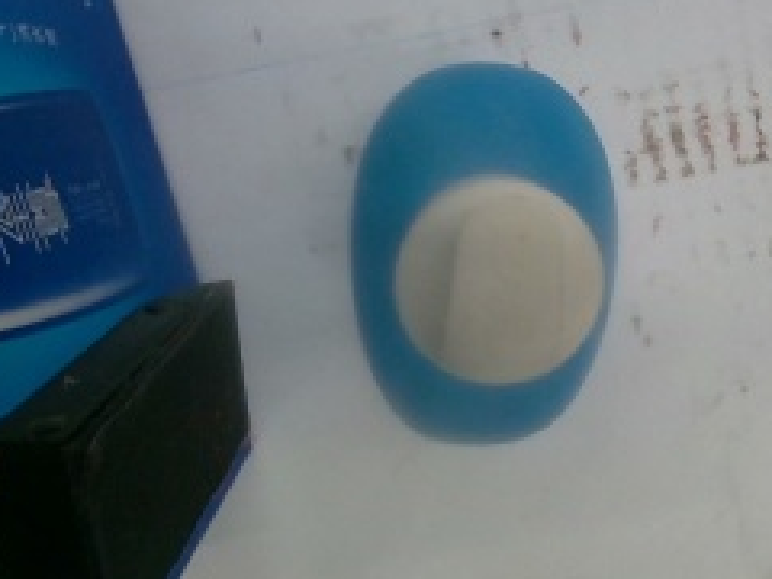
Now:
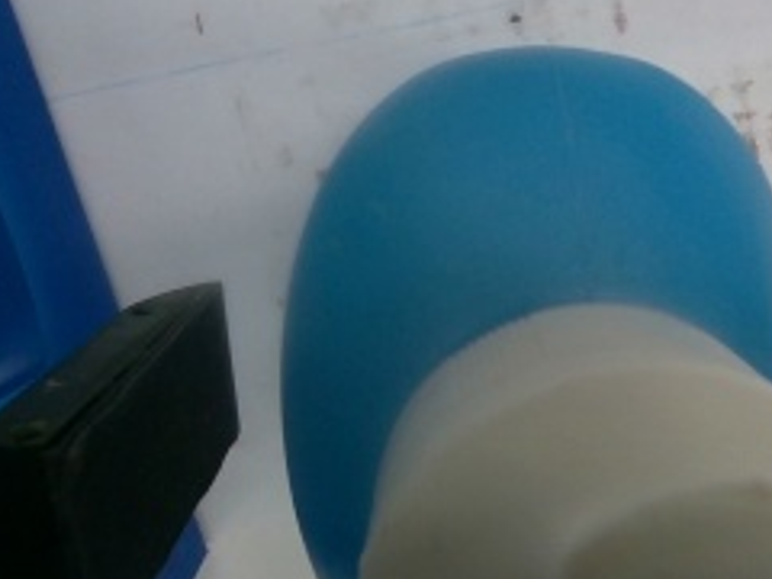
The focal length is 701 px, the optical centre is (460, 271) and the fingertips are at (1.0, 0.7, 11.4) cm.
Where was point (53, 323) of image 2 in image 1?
[150, 254]
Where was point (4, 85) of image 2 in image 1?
[117, 79]
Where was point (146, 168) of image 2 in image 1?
[215, 144]
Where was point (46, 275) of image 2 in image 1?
[147, 219]
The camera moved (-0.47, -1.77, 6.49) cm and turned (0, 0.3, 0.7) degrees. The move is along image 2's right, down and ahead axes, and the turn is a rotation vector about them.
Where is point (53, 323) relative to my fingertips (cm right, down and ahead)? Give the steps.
Match in image 1: (150, 254)
Lens distortion: small
With the camera's turn undone = (150, 254) rotated by (0, -0.3, -0.7) degrees = (145, 258)
Shift in x = 145 - 53 = 92 px
Pixels from centre = 145 - 460 = -315 px
Depth = (focal length * move right - pixels from centre * move ahead) / shift = (701 * (-0.47) - (-315) * 6.49) / 92 = (-329.47 - (-2044.35)) / 92 = 1714.88 / 92 = 18.6 cm
Right of the camera = (x - centre x) * depth / focal length = (53 - 460) * 18.6 / 701 = -10.8 cm
Down from the camera = (y - centre y) * depth / focal length = (323 - 271) * 18.6 / 701 = 1.4 cm
Offset = (right, down, depth) - fingertips = (-10.8, 1.4, 18.6) - (1.0, 0.7, 11.4) = (-11.8, 0.7, 7.2) cm
If I closed now, would that point be between the fingertips? no
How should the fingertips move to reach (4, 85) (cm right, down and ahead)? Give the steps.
Match in image 1: (117, 79)
Lens distortion: small
With the camera's turn undone = (117, 79) rotated by (0, -0.3, -0.7) degrees = (110, 83)
Shift in x = 110 - 4 = 106 px
Pixels from centre = 110 - 460 = -350 px
Depth = (focal length * move right - pixels from centre * move ahead) / shift = (701 * (-0.47) - (-350) * 6.49) / 106 = (-329.47 - (-2271.5)) / 106 = 1942.03 / 106 = 18.3 cm
Right of the camera = (x - centre x) * depth / focal length = (4 - 460) * 18.3 / 701 = -11.9 cm
Down from the camera = (y - centre y) * depth / focal length = (85 - 271) * 18.3 / 701 = -4.9 cm
Offset = (right, down, depth) - fingertips = (-11.9, -4.9, 18.3) - (1.0, 0.7, 11.4) = (-12.9, -5.6, 6.9) cm
If I closed now, would that point be between the fingertips? no
